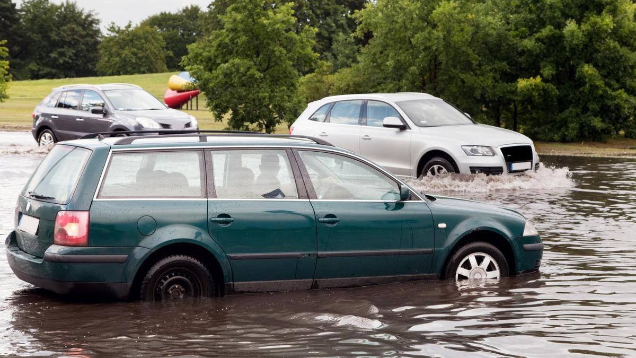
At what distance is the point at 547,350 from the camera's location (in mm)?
5996

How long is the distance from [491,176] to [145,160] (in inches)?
370

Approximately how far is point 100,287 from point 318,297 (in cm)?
182

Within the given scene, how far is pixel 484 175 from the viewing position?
1534cm

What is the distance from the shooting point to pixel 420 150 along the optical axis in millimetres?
15875

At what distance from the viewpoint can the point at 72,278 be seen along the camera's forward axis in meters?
6.82

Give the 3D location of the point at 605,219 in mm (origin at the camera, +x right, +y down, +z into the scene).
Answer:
(4058, 576, 12453)

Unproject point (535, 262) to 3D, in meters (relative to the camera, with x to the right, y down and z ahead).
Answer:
(2.04, 0.79, 8.29)

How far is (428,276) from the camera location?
310 inches

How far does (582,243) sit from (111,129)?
44.3ft

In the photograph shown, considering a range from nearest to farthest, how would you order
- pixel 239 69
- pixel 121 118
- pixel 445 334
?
1. pixel 445 334
2. pixel 121 118
3. pixel 239 69

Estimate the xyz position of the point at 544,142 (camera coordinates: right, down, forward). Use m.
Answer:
(8.04, -1.28, 31.31)

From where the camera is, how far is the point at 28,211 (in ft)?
24.0

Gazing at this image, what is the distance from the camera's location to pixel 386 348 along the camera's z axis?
19.6 ft

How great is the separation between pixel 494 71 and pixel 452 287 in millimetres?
24862

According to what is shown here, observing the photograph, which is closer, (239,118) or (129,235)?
(129,235)

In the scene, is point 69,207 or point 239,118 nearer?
point 69,207

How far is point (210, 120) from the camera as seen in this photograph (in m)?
44.7

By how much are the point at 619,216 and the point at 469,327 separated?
273 inches

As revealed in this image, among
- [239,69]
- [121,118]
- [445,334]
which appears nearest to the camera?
[445,334]

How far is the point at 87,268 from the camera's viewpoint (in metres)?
6.82

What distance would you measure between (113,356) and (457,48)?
86.2ft

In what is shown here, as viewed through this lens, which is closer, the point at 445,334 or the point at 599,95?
the point at 445,334
